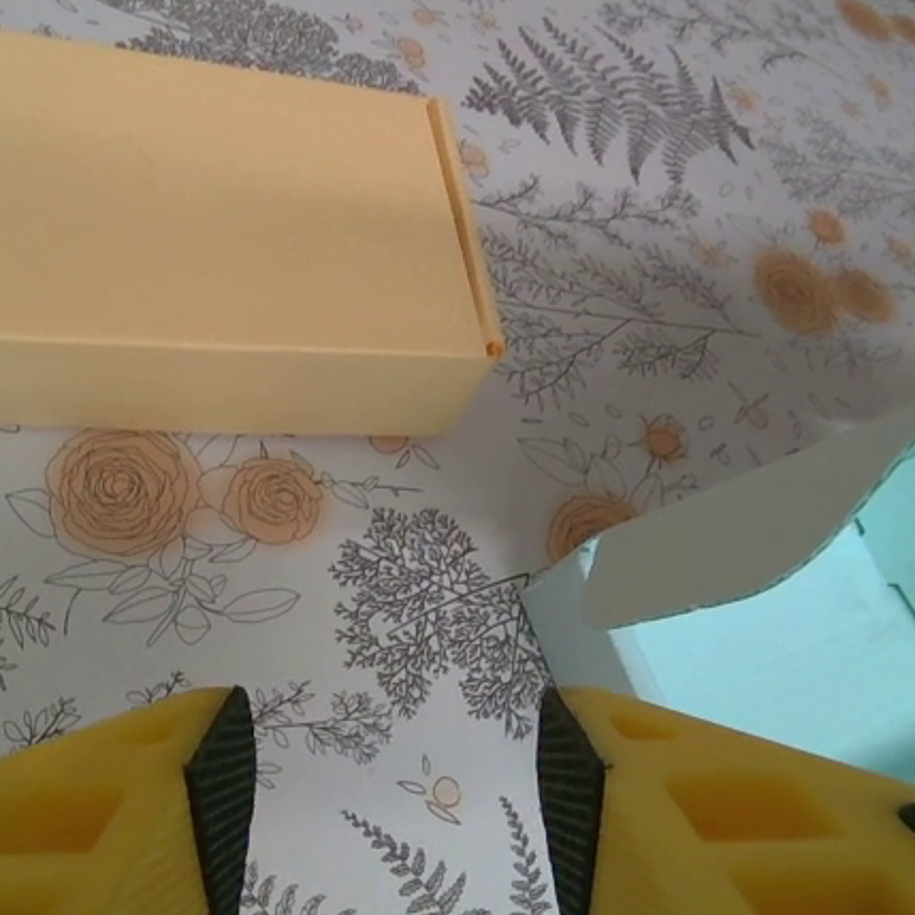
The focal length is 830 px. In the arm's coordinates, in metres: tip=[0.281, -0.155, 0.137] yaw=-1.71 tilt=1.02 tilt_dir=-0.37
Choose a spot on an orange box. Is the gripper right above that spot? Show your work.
Orange box: at (182, 263)
Going straight down, the gripper lands at: (215, 820)
Error right in the picture ≈ -0.028 m
Error up in the picture ≈ 0.124 m
Picture right, in the arm's axes = (cos(yaw), sin(yaw)) = (cos(-1.71), sin(-1.71)) = (-0.139, -0.990)
Picture up, in the arm's axes = (-sin(yaw), cos(yaw)) = (0.990, -0.139)
Move = error right × picture right + error up × picture up = -0.028 × (-0.139, -0.990) + 0.124 × (0.990, -0.139) = (0.127, 0.010) m
New position = tip + move = (0.281, -0.155) + (0.127, 0.010) = (0.408, -0.145) m
Distance to move = √(0.127² + 0.010²) = 0.127 m
Lined up (within 0.02 m)? 0.127 ≥ 0.02, so no
